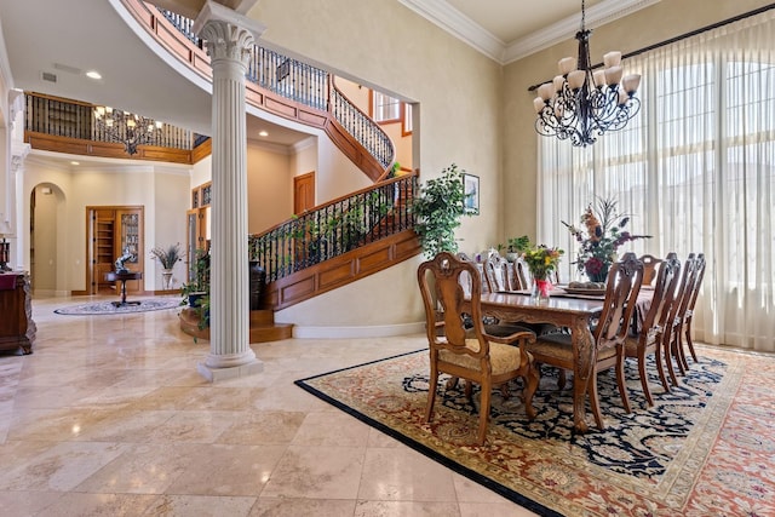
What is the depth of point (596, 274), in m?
3.336
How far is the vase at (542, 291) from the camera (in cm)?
298.8
